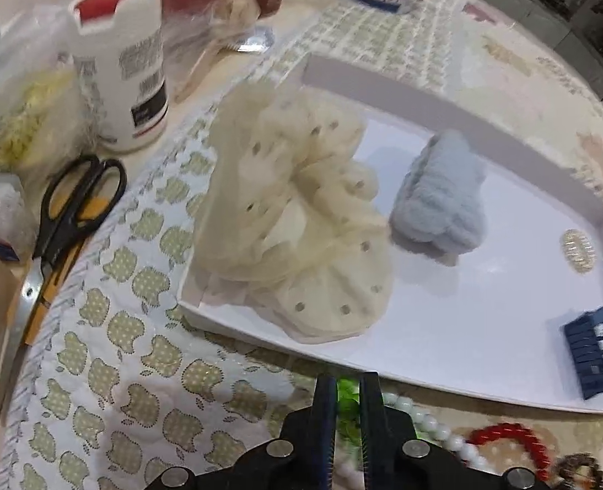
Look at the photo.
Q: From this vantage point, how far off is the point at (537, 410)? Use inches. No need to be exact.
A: The camera is 6 inches from the point at (537, 410).
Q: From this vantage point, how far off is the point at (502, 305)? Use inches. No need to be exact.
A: The camera is 7 inches from the point at (502, 305).
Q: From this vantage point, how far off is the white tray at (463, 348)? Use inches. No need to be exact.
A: The camera is 7 inches from the white tray at (463, 348).
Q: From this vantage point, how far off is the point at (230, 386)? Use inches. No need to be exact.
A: The camera is 6 inches from the point at (230, 386).
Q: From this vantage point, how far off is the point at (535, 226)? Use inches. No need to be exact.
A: The camera is 9 inches from the point at (535, 226).
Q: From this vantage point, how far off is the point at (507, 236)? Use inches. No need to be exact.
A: The camera is 9 inches from the point at (507, 236).
